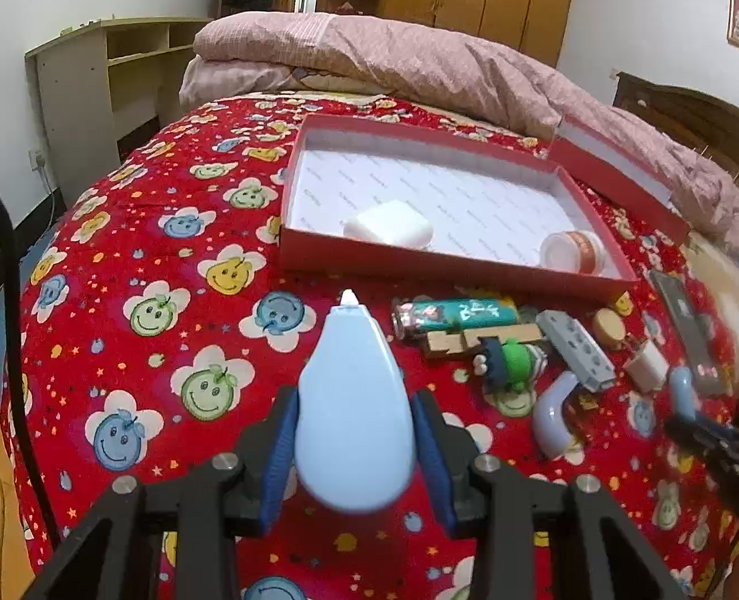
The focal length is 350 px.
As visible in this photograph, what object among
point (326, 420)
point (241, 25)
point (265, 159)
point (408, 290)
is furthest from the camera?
point (241, 25)

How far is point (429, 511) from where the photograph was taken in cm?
13.2

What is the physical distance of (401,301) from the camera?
0.204 metres

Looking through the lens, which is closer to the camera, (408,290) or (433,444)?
(433,444)

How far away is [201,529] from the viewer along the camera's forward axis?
0.050 metres

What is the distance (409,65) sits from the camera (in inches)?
25.56

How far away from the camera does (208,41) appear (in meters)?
0.574

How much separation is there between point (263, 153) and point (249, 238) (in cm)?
11.7

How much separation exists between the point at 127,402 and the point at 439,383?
159 millimetres

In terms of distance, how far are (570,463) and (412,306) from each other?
0.131 metres

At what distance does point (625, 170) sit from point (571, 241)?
48.7 cm

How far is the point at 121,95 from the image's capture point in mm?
1167

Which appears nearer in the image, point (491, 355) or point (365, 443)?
point (365, 443)

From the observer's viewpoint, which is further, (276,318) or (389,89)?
(389,89)

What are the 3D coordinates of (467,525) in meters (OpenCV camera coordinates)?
(0.022, 0.049, 0.062)

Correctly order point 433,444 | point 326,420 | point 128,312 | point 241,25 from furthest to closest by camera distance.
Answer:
1. point 241,25
2. point 128,312
3. point 326,420
4. point 433,444

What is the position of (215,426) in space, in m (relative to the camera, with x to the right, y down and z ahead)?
(-0.070, 0.058, 0.139)

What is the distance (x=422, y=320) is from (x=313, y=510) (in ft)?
0.366

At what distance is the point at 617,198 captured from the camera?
42.1 centimetres

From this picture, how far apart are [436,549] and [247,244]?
202 millimetres

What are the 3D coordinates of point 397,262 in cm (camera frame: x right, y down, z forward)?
(1.6, -2.2, 20.0)

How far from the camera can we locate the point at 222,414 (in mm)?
144

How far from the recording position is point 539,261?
258mm
